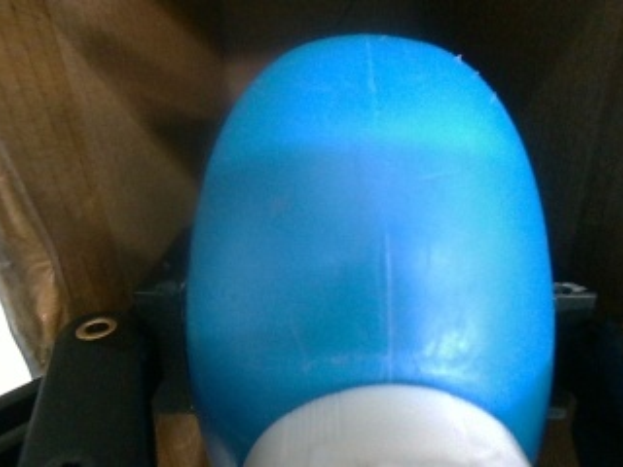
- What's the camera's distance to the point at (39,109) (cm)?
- 6.2 cm
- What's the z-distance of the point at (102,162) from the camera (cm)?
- 7.9 cm
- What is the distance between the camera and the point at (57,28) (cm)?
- 6.6 cm
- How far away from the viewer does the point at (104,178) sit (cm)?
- 8.0 cm
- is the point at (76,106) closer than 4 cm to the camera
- No
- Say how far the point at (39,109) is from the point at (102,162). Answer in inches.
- 0.7 in
